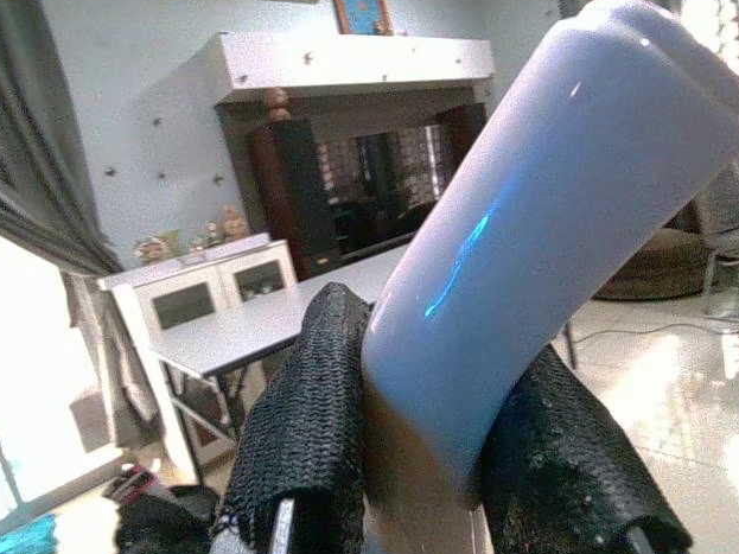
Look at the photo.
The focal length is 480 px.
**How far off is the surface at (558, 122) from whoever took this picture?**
60 mm.

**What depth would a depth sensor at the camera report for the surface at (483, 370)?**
64 mm.

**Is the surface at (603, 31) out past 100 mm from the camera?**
No.

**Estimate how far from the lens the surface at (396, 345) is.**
68 mm.

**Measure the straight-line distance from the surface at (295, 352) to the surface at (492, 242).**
36 mm.

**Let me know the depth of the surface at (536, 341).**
64 mm.

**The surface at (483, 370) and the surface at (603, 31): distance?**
46 mm.

